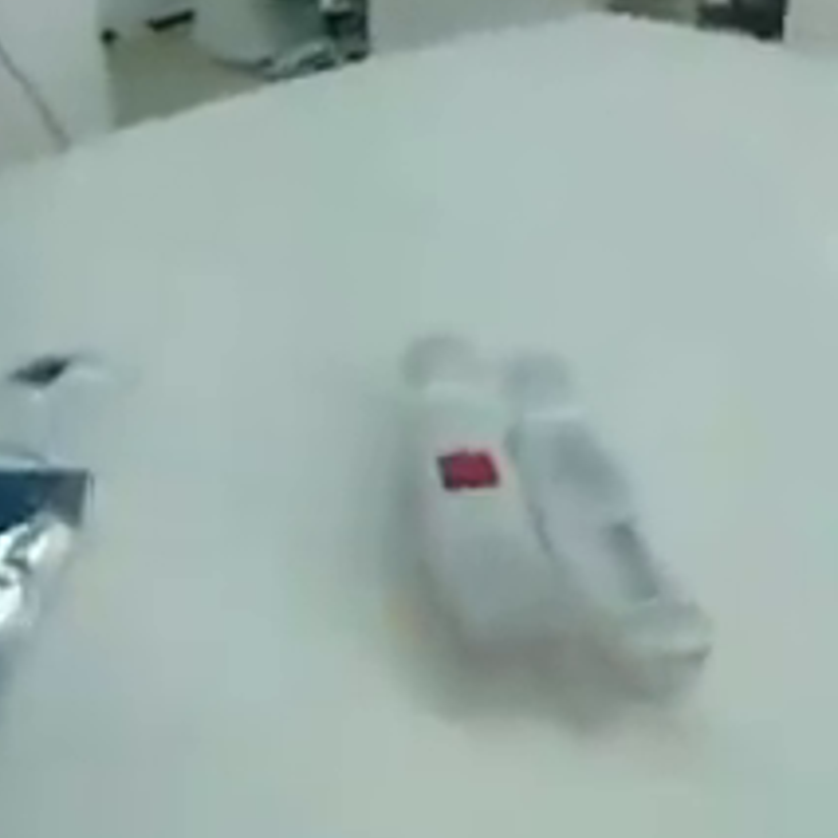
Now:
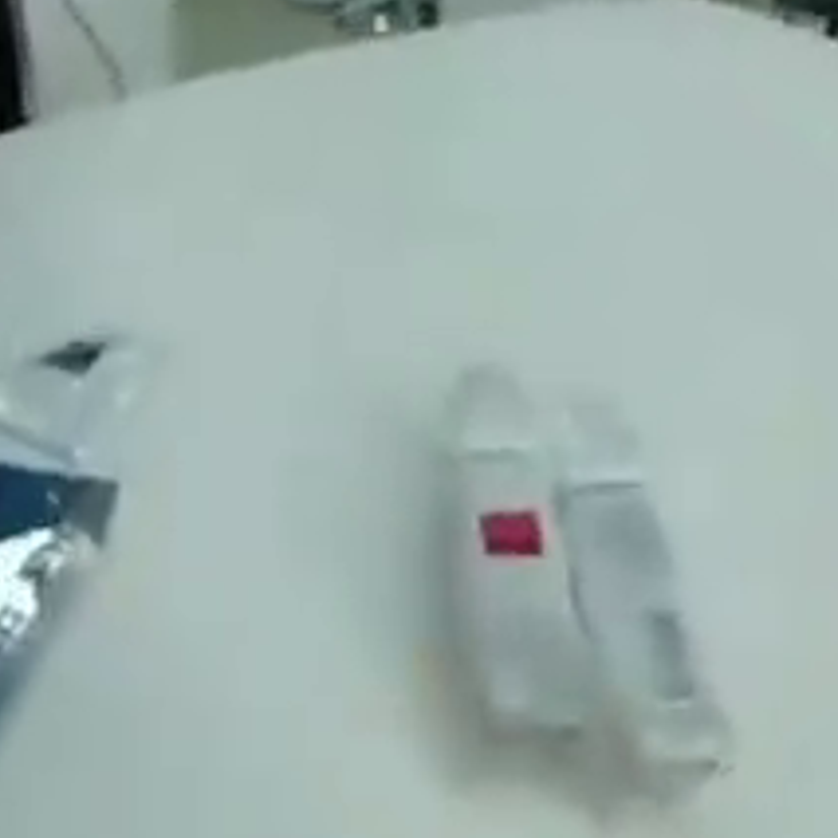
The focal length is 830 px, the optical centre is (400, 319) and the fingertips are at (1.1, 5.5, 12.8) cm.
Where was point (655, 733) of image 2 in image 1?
[632, 634]
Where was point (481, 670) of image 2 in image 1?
[450, 593]
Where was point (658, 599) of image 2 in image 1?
[615, 513]
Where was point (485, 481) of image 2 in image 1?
[443, 431]
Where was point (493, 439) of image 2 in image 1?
[449, 395]
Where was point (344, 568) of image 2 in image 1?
[314, 529]
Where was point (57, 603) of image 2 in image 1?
[39, 587]
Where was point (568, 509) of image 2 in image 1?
[522, 447]
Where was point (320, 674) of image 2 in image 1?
[298, 625]
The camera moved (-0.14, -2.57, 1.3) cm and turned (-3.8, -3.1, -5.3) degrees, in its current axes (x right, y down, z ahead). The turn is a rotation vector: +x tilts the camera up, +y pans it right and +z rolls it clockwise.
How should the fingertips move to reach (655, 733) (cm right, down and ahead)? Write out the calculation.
Match in image 1: (632, 634)
Lens distortion: too large to triangulate
Depth by eye ≈ 15.3 cm
Right of the camera ≈ 5.4 cm
Down from the camera ≈ 8.7 cm
Offset = (right, down, depth) − fingertips = (5.4, 8.7, 15.3) − (1.1, 5.5, 12.8) = (4.3, 3.2, 2.5) cm
If I closed now, would that point be between the fingertips? no
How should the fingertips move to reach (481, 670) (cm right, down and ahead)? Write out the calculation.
Match in image 1: (450, 593)
Lens distortion: too large to triangulate
Depth by eye ≈ 16.9 cm
Right of the camera ≈ 1.8 cm
Down from the camera ≈ 7.7 cm
Offset = (right, down, depth) − fingertips = (1.8, 7.7, 16.9) − (1.1, 5.5, 12.8) = (0.7, 2.2, 4.1) cm
If I closed now, would that point be between the fingertips? no
